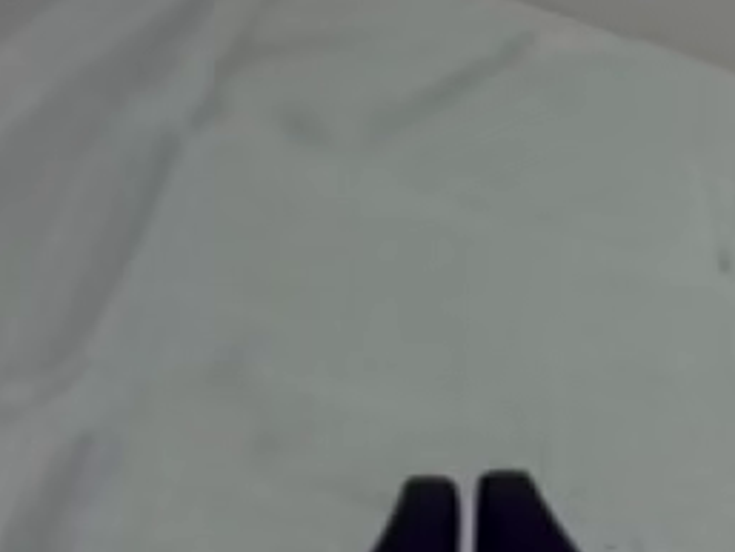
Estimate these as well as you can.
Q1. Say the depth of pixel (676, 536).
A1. 35.1 centimeters

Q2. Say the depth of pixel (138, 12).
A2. 53.7 centimeters

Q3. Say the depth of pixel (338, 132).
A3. 49.4 centimeters

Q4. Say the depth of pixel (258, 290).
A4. 41.0 centimeters

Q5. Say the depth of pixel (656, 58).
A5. 62.1 centimeters

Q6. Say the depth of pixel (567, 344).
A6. 41.6 centimeters

